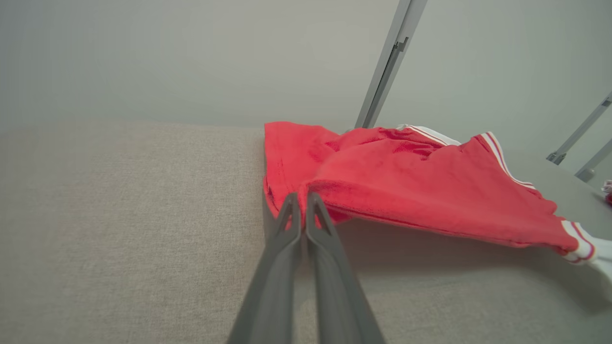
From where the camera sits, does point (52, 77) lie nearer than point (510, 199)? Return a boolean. false
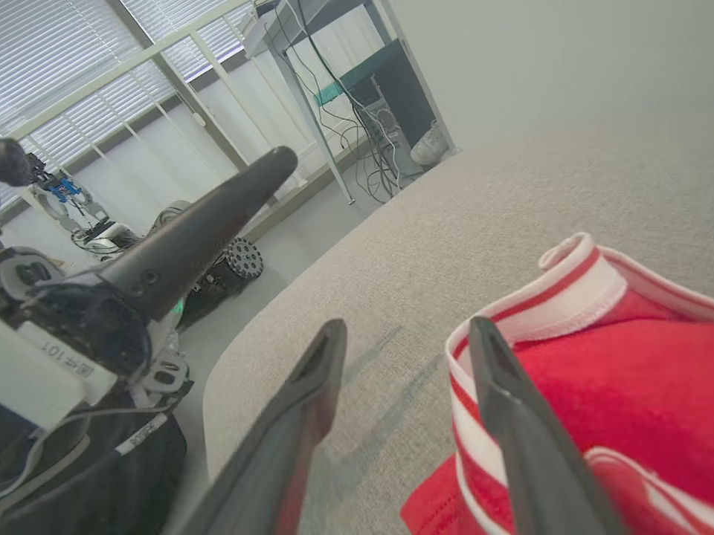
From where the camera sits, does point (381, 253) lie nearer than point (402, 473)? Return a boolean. false
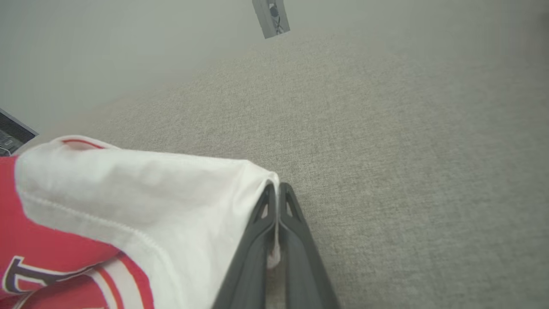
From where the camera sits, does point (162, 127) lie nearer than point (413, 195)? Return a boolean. false
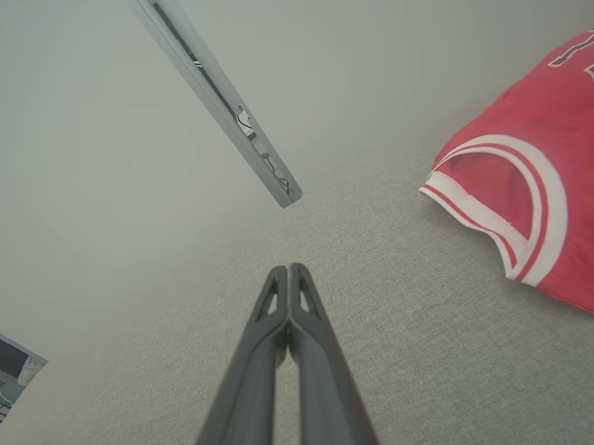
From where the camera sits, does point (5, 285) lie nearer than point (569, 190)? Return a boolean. false
